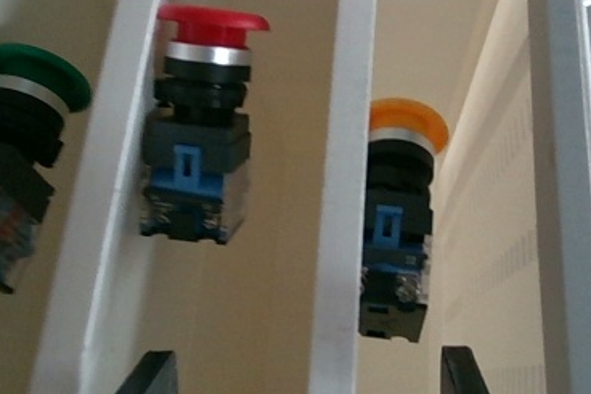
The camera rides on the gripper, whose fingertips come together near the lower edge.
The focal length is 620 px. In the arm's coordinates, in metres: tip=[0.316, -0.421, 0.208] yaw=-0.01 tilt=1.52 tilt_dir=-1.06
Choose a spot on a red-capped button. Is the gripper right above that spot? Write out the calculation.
Red-capped button: at (199, 126)
Going straight down, the gripper lands at: (311, 376)
Gap right in the picture ≈ 0.073 m, after correcting for the viewing angle (in raw pixels, the point is left of the landing spot)
Gap up in the picture ≈ -0.005 m, after correcting for the viewing angle (in raw pixels, the point is above the landing spot)
Picture right, in the arm's axes = (cos(yaw), sin(yaw)) = (cos(-0.01), sin(-0.01)) = (1.000, -0.010)
Picture up, in the arm's axes = (-sin(yaw), cos(yaw)) = (0.010, 1.000)
Move = gap right × picture right + gap up × picture up = 0.073 × (1.000, -0.010) + (-0.005) × (0.010, 1.000) = (0.073, -0.006) m
Target = tip + move = (0.316, -0.421) + (0.073, -0.006) = (0.389, -0.427) m
Distance to move = √(0.073² + (-0.006)²) = 0.073 m
Lined up (within 0.02 m)? 0.073 ≥ 0.02, so no
